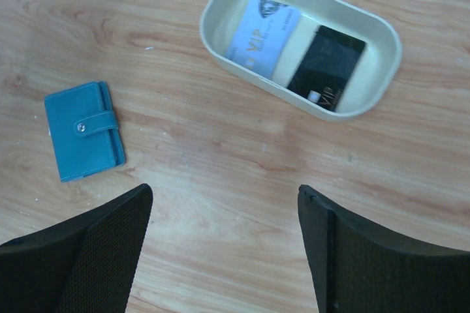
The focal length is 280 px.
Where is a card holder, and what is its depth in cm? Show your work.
Location: (84, 139)
Edge pixels: (74, 87), (94, 173)
Apparent size = √((94 - 74)² + (173 - 87)²) = 88 px
Actual size ≈ 10.5 cm
Distance = focal length × actual size / apparent size = 280 × 10.5 / 88 = 33.4 cm
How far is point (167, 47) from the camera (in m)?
0.331
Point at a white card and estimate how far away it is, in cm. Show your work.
Location: (262, 32)
Edge pixels: (240, 23), (285, 44)
Apparent size = √((285 - 240)² + (44 - 23)²) = 50 px
Actual size ≈ 5.6 cm
Distance = focal length × actual size / apparent size = 280 × 5.6 / 50 = 31.4 cm
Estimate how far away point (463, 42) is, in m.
0.286
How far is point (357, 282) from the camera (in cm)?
7.7
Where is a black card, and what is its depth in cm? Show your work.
Location: (326, 65)
Edge pixels: (314, 91), (343, 34)
Apparent size = √((343 - 314)² + (91 - 34)²) = 64 px
Actual size ≈ 6.9 cm
Distance = focal length × actual size / apparent size = 280 × 6.9 / 64 = 30.2 cm
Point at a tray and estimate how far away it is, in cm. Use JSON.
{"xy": [379, 85], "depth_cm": 27.0}
